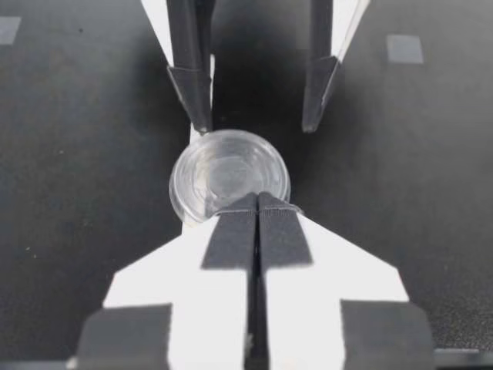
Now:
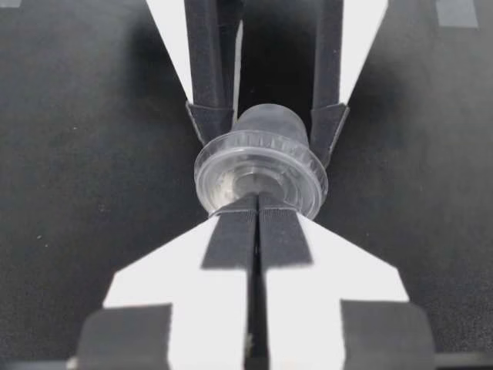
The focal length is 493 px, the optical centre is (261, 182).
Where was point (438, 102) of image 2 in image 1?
[388, 127]
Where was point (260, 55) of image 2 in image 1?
[230, 87]
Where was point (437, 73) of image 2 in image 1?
[387, 102]
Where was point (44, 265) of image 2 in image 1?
[32, 274]
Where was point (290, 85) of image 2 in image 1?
[257, 113]
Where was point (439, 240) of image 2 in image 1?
[387, 248]
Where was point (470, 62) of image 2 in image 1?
[416, 92]
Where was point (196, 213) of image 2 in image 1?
[171, 227]
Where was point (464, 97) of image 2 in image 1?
[410, 123]
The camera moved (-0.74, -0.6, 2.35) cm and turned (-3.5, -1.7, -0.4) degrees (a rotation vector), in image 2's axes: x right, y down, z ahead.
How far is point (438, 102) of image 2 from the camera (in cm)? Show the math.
In image 1: (388, 127)
Lens distortion: small
With the camera's turn undone = (388, 127) rotated by (3.5, 1.7, 0.4) degrees = (405, 97)
Shift in x = 405 - 438 = -33 px
Pixels from centre = 405 - 261 = 144 px
Depth = (focal length × move right - pixels from centre × move ahead) / shift = (493 × (-0.74) - 144 × 2.35) / (-33) = (-364.82 - 338.4) / (-33) = -703.22 / (-33) = 21.3 cm
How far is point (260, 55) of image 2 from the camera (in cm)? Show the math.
In image 1: (230, 87)
Lens distortion: small
With the camera's turn undone = (230, 87) rotated by (3.5, 1.7, 0.4) degrees = (245, 55)
Shift in x = 245 - 260 = -15 px
Pixels from centre = 245 - 261 = -16 px
Depth = (focal length × move right - pixels from centre × move ahead) / shift = (493 × (-0.74) - (-16) × 2.35) / (-15) = (-364.82 - (-37.6)) / (-15) = -327.22 / (-15) = 21.8 cm
